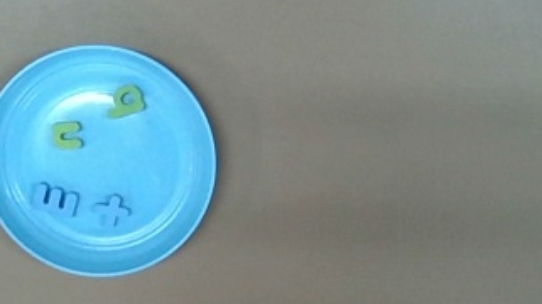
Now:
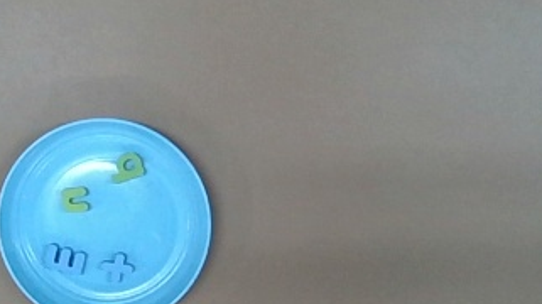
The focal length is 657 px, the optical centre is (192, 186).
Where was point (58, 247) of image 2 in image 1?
[47, 186]
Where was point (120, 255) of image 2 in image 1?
[115, 197]
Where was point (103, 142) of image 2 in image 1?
[99, 72]
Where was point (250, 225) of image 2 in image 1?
[259, 169]
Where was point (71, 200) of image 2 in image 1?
[63, 135]
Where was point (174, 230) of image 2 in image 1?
[175, 172]
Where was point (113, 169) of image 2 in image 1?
[110, 103]
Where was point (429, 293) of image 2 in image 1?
[450, 248]
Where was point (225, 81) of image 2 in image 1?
[237, 7]
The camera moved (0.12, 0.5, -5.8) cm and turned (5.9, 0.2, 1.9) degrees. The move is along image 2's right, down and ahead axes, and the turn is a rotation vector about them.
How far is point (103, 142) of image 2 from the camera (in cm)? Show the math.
In image 1: (99, 72)
Lens distortion: small
Without the rotation = (99, 72) rotated by (-5.9, -0.2, -1.9) degrees = (95, 144)
Shift in x = 95 - 103 = -8 px, too small to triangulate
Depth: about 61.4 cm
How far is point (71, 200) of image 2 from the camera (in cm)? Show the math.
In image 1: (63, 135)
Lens distortion: small
Without the rotation = (63, 135) rotated by (-5.9, -0.2, -1.9) degrees = (60, 207)
Shift in x = 60 - 71 = -11 px
Pixels from centre = 60 - 192 = -132 px
Depth = (focal length * move right - pixels from centre * move ahead) / shift = (657 * 0.12 - (-132) * (-5.8)) / (-11) = (78.84 - 765.6) / (-11) = -686.76 / (-11) = 62.4 cm
